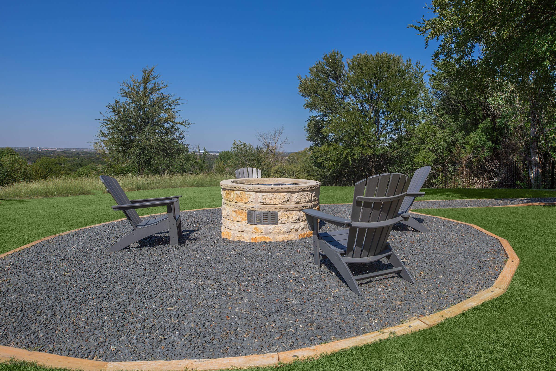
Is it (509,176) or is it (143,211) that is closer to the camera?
(143,211)

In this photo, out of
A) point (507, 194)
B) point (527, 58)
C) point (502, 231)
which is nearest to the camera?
point (502, 231)

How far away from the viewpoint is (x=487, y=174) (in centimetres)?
1468

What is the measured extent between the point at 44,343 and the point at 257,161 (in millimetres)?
16011

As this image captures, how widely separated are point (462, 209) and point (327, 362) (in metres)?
6.99

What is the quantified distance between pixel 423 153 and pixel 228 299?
55.5ft

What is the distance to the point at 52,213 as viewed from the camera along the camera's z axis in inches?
288

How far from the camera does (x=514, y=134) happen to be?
1422 cm

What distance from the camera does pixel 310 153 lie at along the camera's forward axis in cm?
2631

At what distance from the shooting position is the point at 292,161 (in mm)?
34781

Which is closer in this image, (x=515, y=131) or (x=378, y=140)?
(x=515, y=131)

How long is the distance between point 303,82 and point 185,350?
25.2 meters

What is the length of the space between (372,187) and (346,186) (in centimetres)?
1761

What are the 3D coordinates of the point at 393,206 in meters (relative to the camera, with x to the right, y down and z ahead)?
(1.22, 0.22, 2.94)

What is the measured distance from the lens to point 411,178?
488 cm

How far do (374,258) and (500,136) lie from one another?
16840mm

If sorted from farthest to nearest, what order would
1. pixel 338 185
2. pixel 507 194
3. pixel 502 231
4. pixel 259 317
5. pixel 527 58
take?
1. pixel 338 185
2. pixel 507 194
3. pixel 527 58
4. pixel 502 231
5. pixel 259 317

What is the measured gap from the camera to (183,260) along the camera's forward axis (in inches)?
148

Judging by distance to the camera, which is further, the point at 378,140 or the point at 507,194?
the point at 378,140

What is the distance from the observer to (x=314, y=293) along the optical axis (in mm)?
2840

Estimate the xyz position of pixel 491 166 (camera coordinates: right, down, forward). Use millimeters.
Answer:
(11140, -983, 14562)

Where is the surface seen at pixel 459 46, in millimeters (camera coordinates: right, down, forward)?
(6312, -4834, 9750)

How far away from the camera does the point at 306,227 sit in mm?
4684
